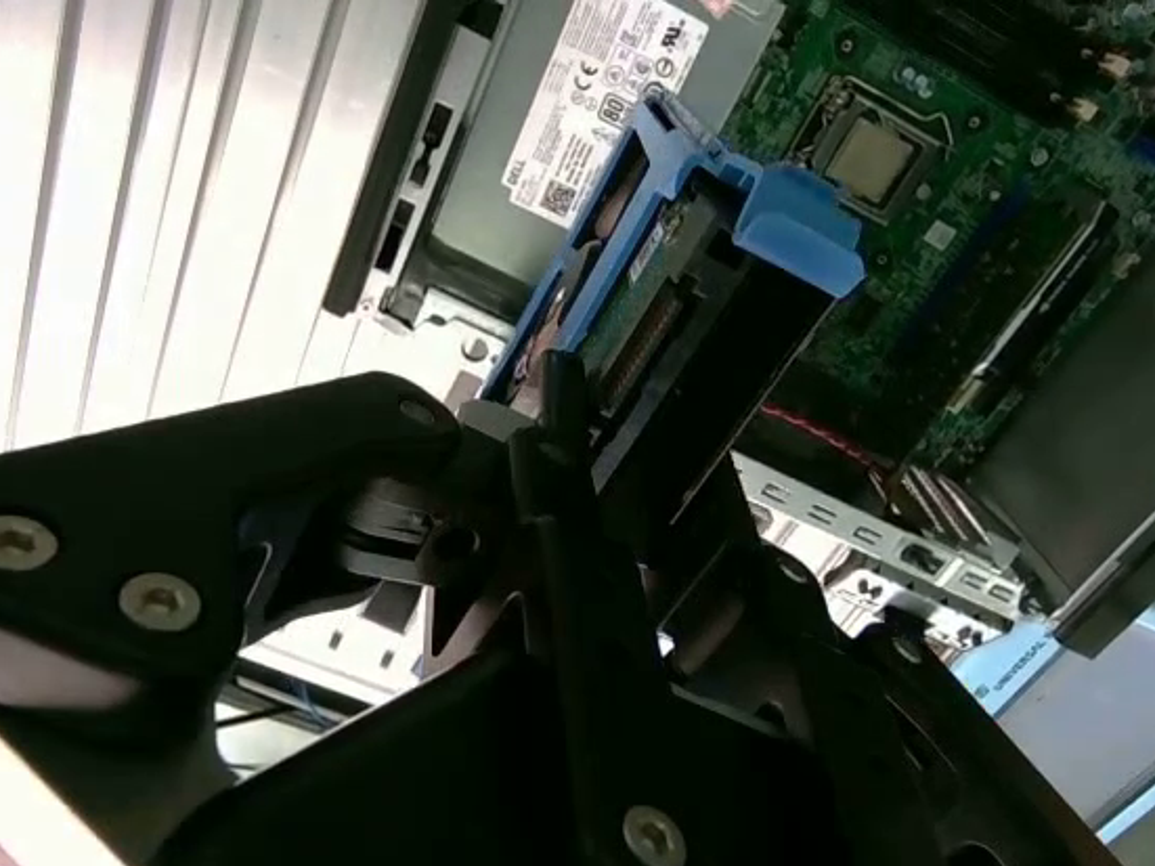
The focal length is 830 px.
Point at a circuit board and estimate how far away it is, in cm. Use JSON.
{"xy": [988, 200], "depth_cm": 41.6}
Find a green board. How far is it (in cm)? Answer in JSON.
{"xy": [1000, 152], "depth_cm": 40.5}
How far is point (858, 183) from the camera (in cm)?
41.2
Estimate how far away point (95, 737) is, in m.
0.068
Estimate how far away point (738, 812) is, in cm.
8.0
